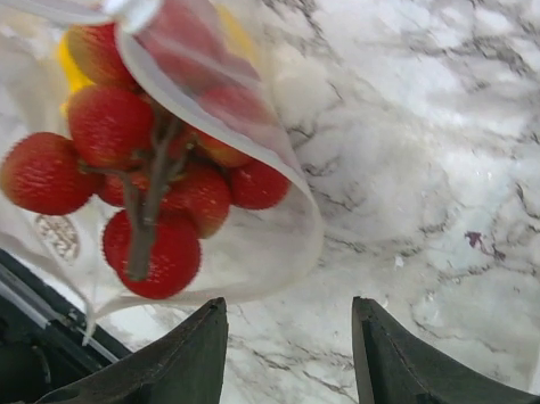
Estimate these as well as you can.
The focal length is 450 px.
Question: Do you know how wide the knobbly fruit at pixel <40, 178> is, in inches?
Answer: I'd estimate 1.4in.

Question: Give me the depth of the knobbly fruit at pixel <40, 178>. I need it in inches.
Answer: Its depth is about 7.4in.

